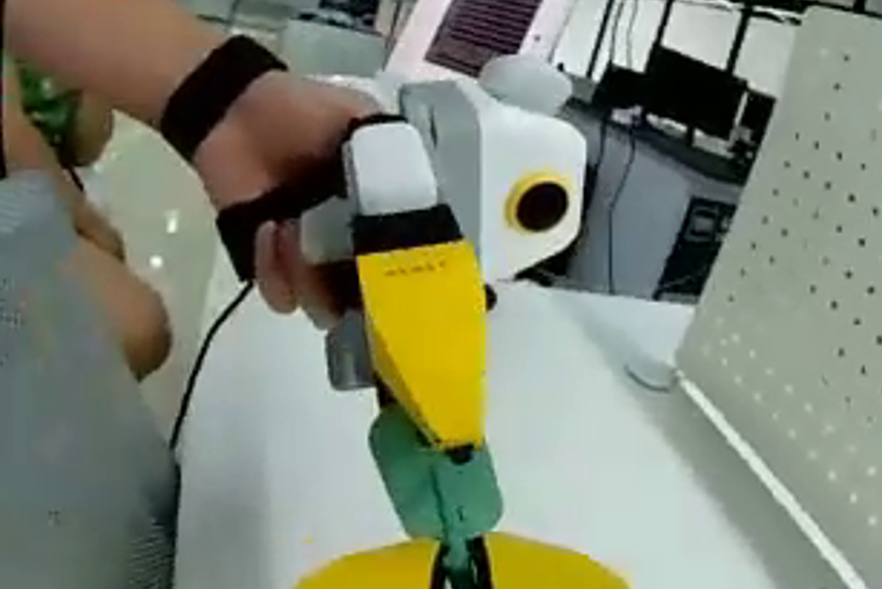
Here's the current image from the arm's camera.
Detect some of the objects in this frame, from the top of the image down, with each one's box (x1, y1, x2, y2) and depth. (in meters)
black computer monitor: [641, 46, 747, 138], 2.763 m
black computer monitor: [592, 63, 644, 115], 2.842 m

